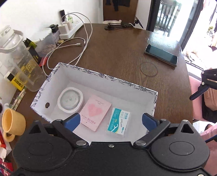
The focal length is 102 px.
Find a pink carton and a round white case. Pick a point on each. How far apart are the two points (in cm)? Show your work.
Pink carton: at (95, 112), depth ≈ 26.8 cm
Round white case: at (70, 99), depth ≈ 27.4 cm
Difference across the image ≈ 8.3 cm
Depth difference = 27.4 - 26.8 = 0.6 cm
Distance = √(difference across the image² + depth difference²) = √(8.3² + 0.6²) = 8.3 cm
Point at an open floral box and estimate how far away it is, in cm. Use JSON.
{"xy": [86, 71], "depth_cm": 24.8}
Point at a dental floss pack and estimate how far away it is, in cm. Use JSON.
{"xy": [118, 121], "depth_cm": 25.2}
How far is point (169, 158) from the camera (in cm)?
3.9
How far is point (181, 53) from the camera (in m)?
0.421
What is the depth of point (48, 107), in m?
0.254
